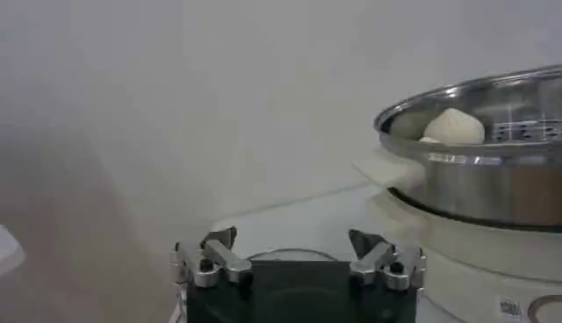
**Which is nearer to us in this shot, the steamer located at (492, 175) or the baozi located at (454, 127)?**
steamer

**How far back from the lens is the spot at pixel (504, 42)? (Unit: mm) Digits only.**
567

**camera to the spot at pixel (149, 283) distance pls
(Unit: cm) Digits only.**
82.1

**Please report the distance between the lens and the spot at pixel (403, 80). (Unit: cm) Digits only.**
60.1

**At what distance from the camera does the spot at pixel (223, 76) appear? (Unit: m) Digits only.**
0.611

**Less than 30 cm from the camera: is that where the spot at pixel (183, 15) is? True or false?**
False

